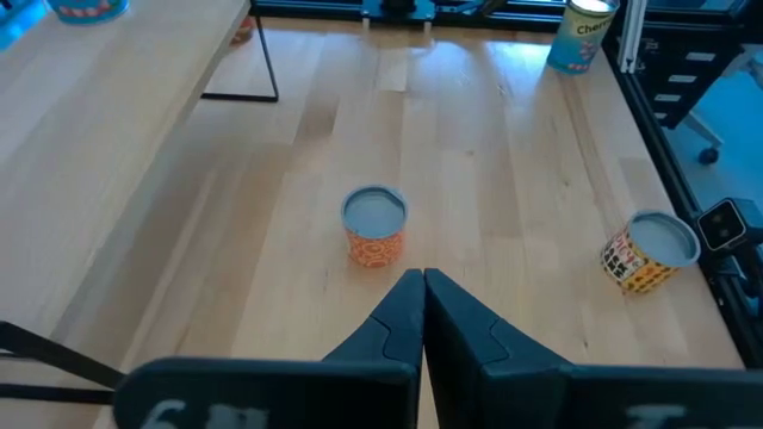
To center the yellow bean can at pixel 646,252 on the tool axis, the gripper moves 9.3 inches to the right and 3.8 inches down.
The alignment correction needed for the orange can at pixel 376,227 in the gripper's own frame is 0.8 inches to the left and 3.2 inches down.
